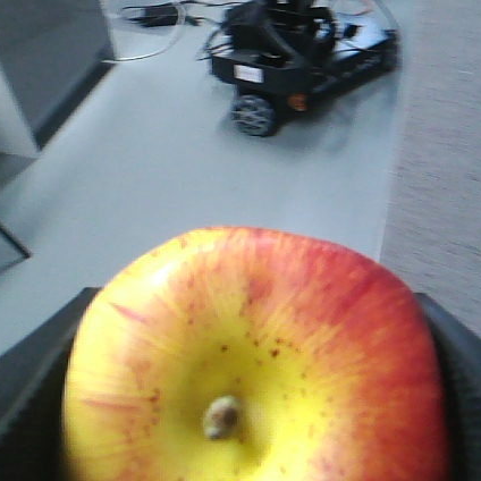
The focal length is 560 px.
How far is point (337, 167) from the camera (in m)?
1.806
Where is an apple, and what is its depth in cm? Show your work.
Position in the image: (247, 353)
Endpoints: (72, 353), (435, 353)
Size in pixels = 435 − 72 = 363 px
Actual size ≈ 5.9 cm
Depth = focal length × actual size / size in pixels = 560 × 5.9 / 363 = 9.1 cm
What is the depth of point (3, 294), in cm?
151.1
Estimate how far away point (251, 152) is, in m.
1.883
